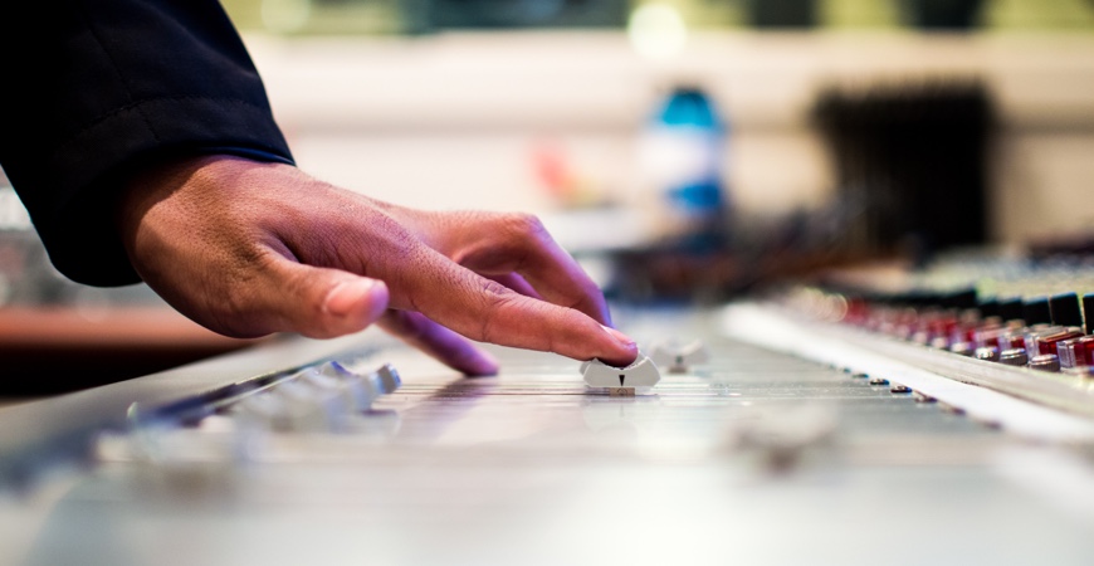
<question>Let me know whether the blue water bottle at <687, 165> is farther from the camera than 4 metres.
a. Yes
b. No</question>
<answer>b</answer>
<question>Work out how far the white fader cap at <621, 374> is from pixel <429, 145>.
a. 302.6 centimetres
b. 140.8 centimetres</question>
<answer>b</answer>
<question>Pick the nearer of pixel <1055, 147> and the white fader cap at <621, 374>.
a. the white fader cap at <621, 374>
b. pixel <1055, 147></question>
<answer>a</answer>
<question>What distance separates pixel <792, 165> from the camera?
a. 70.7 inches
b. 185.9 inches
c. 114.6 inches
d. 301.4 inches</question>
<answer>a</answer>
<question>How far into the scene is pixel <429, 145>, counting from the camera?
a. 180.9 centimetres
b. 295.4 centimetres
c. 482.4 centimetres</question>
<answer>a</answer>
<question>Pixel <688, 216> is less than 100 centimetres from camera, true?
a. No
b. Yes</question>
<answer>a</answer>
